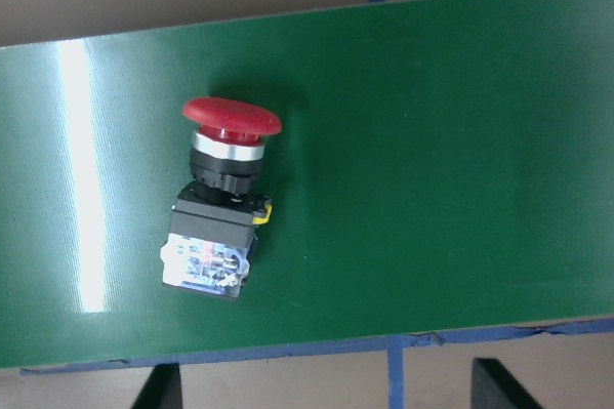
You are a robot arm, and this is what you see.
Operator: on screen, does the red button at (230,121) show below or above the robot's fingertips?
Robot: The red button at (230,121) appears above the robot's fingertips in the photo.
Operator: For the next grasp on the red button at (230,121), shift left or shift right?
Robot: It's left for the red button at (230,121).
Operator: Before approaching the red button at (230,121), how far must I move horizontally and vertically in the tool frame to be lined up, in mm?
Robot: Go 34 millimeters left and 86 millimeters up.
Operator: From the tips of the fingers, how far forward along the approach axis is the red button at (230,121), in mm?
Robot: Around 26 millimeters to go.
